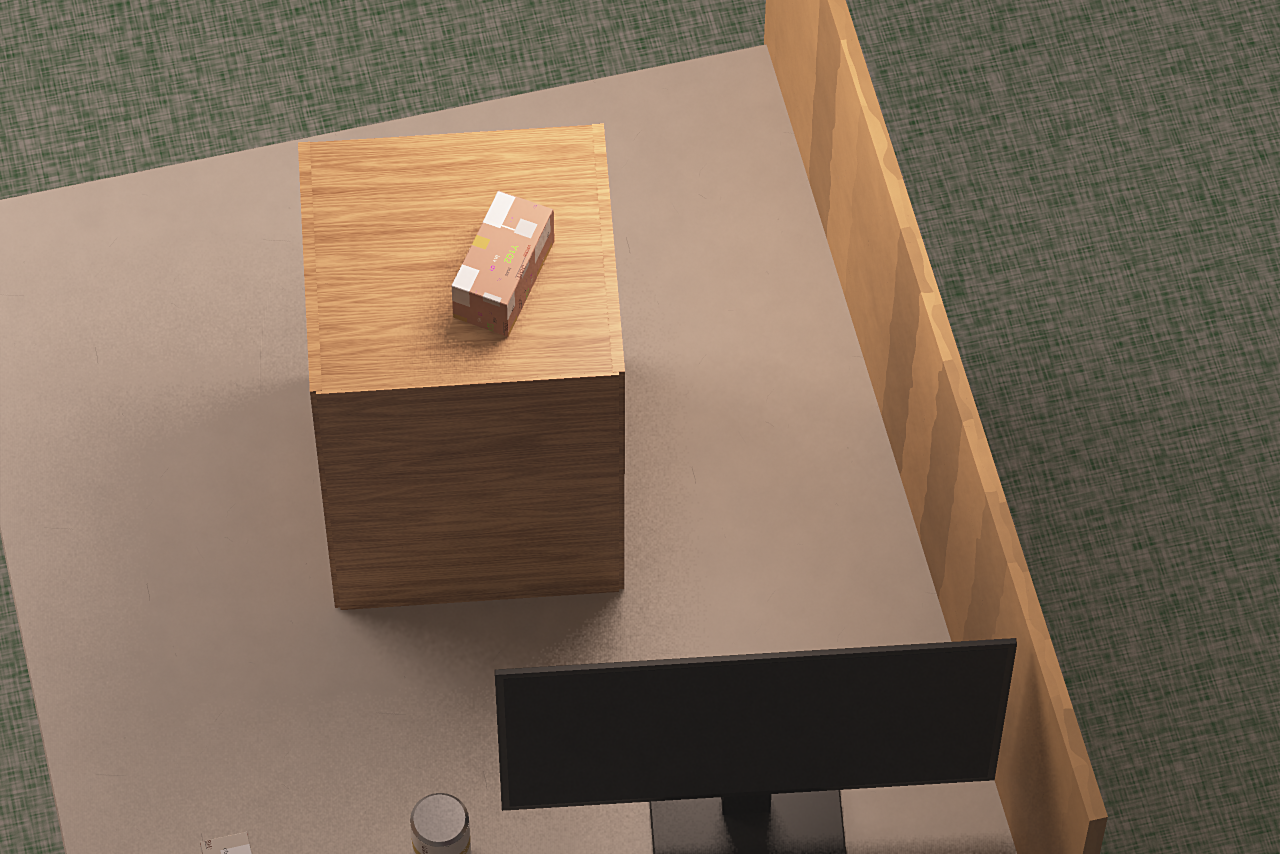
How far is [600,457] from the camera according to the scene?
5242 mm

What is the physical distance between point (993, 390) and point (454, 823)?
1660 millimetres

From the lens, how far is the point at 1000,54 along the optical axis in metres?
6.948

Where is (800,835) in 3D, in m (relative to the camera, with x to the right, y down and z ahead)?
(0.184, 0.467, 5.370)

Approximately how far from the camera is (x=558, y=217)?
5180mm

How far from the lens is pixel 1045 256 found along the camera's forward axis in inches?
266.85

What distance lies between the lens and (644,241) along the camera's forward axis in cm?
576.8

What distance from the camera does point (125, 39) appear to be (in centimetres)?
695.5

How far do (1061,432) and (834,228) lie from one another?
3.391 ft

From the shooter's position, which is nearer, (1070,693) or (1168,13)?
(1070,693)

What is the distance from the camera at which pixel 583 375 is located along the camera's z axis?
508.2 centimetres

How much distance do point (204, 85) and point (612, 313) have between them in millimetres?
1935

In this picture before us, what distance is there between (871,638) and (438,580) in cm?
51.2

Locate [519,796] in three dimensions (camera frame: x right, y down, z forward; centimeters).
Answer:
(-13.5, 41.5, 527.5)

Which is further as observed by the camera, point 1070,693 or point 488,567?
point 1070,693

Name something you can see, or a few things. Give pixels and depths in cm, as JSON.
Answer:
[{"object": "box", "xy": [503, 263], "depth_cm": 507.0}]

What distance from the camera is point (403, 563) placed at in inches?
213.70
